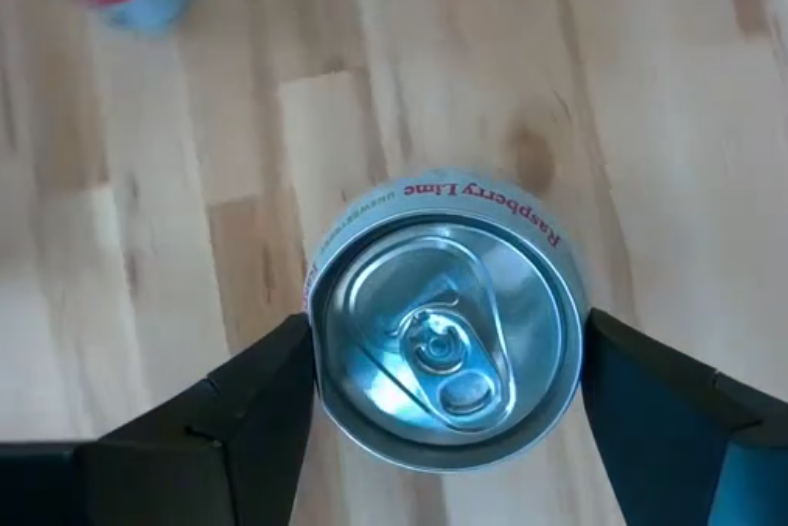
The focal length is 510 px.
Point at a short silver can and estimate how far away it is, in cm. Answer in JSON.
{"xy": [446, 298], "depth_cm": 9.4}
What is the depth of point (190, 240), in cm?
23.8
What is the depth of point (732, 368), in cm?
21.7
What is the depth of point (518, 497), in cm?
22.4
